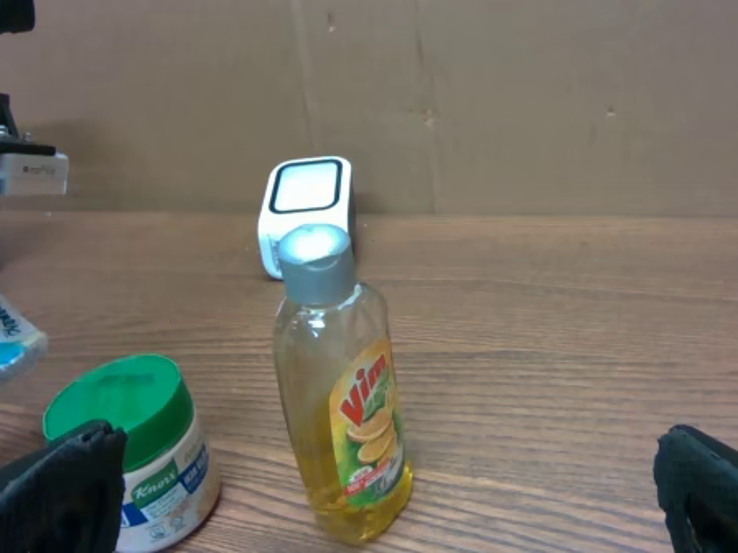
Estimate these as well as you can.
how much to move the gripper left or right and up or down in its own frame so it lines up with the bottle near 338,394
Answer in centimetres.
2.8cm to the left and 7.8cm down.

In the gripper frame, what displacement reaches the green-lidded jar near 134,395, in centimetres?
13.0cm to the left, 9.7cm down and 13.2cm forward.

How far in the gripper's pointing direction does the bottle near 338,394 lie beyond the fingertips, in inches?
4.4in.

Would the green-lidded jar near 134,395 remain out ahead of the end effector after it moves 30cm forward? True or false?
False.

